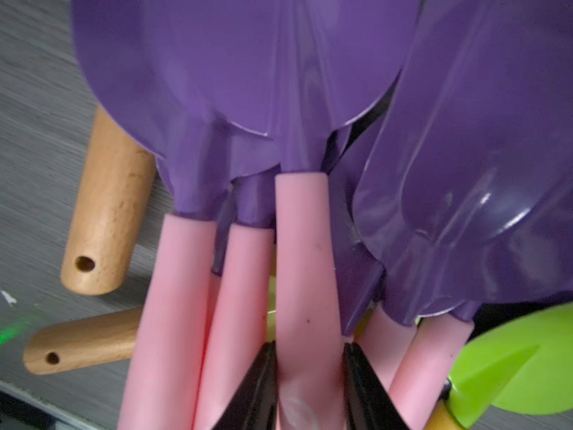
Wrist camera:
Before approaching the pink-handled purple shovel at [304, 261], the arm must first move 0.00 metres to the left and 0.04 metres up.
